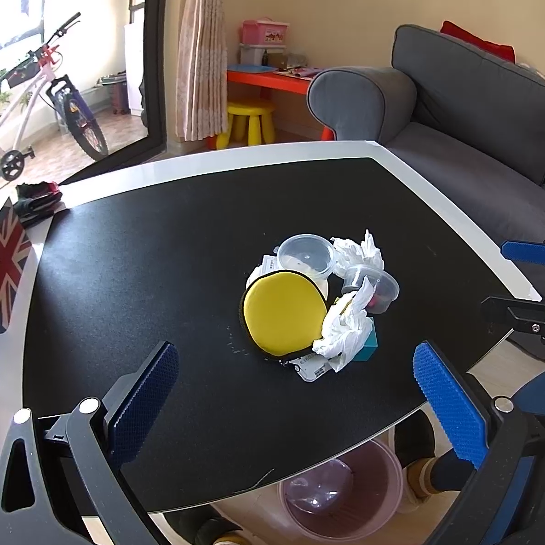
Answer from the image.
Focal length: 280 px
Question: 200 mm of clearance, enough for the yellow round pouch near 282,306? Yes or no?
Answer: Yes.

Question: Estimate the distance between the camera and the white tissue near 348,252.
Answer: Approximately 298 mm.

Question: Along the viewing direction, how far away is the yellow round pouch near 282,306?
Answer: Approximately 230 mm.

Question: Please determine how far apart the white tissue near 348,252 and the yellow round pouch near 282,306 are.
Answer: Approximately 106 mm.

